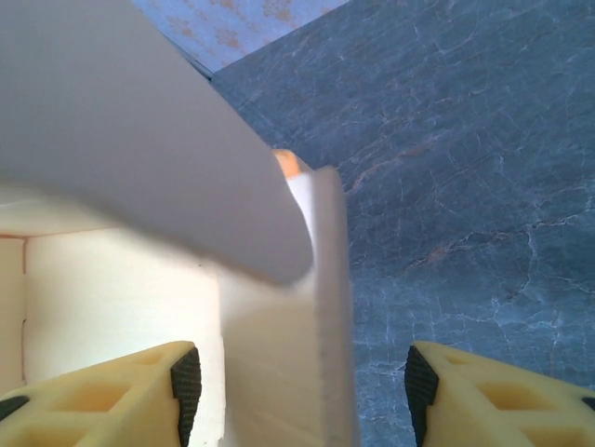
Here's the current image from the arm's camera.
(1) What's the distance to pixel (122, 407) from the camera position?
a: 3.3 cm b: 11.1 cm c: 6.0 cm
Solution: c
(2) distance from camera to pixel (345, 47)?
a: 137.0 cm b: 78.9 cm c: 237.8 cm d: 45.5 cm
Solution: d
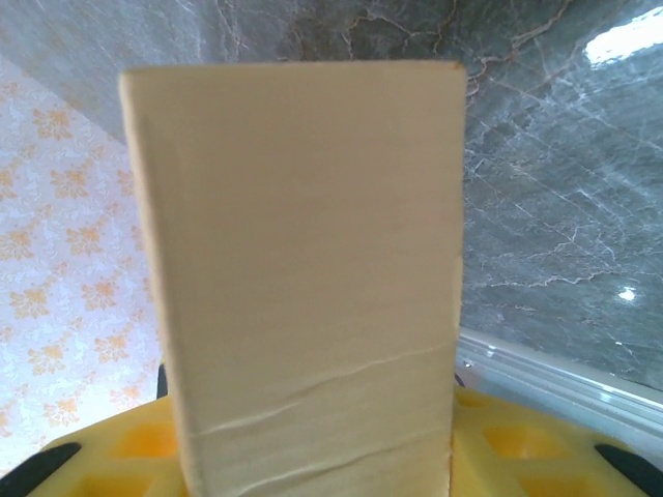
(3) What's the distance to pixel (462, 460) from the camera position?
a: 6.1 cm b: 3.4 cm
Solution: a
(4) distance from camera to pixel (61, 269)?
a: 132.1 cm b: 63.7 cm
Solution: b
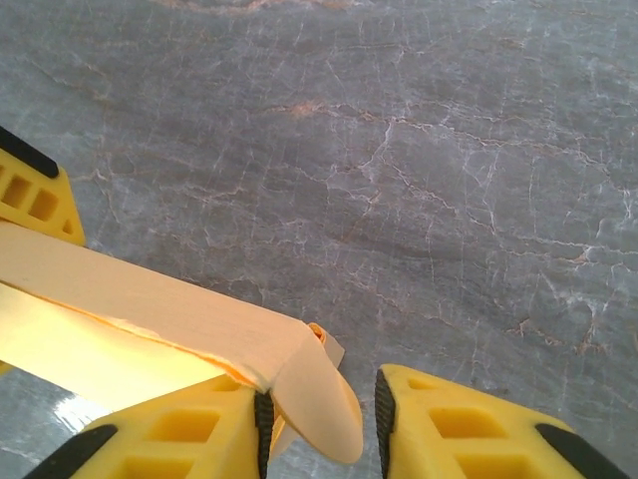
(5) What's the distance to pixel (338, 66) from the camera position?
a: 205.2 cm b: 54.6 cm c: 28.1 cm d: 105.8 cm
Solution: c
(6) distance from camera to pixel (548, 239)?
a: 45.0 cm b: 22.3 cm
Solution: b
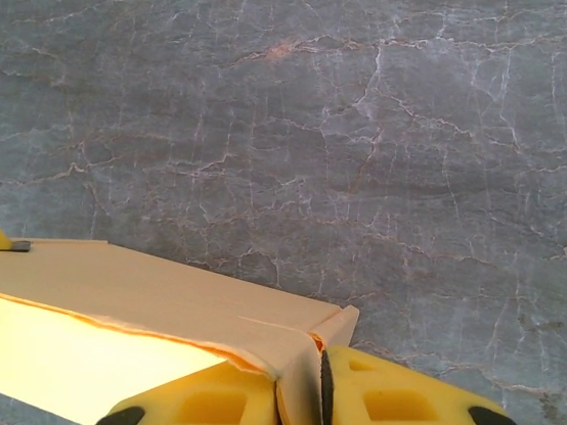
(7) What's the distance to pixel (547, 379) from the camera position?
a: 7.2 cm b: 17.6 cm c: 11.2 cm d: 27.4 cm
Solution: b
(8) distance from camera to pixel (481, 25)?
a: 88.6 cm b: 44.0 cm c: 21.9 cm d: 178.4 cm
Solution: c
